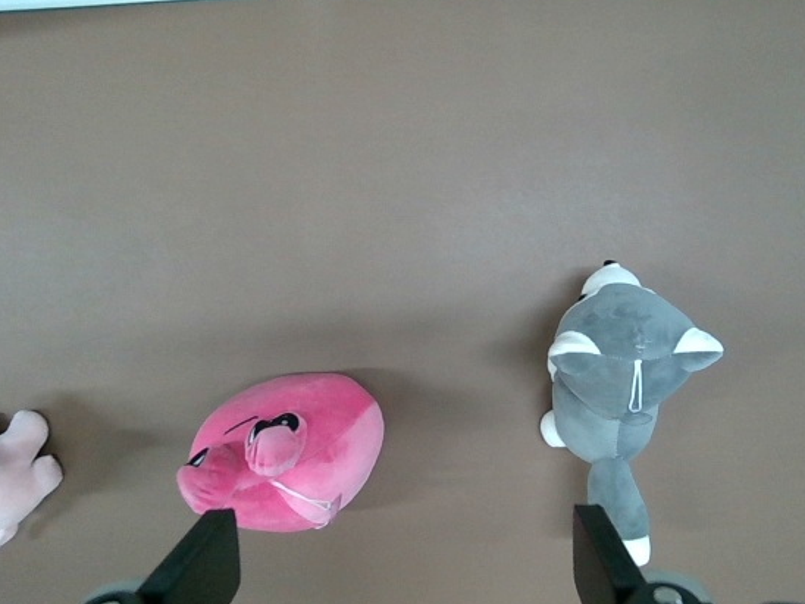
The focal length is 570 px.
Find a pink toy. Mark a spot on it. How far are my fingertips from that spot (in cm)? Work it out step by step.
Where the fingertips would meet: pixel (406, 516), depth: about 16.4 cm
Pink toy: pixel (285, 453), depth: about 43.8 cm
Ahead = object depth - fingertip depth = 43.8 - 16.4 = 27.4 cm
Right of the fingertips: about -11.2 cm
Down from the fingertips: about 5.1 cm
Straight-line distance = sqrt(ahead^2 + right^2 + down^2) = sqrt(27.4^2 + (-11.2)^2 + 5.1^2) = 30.0 cm
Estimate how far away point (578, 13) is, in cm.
58.7
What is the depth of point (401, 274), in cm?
61.2
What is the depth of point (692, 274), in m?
0.60
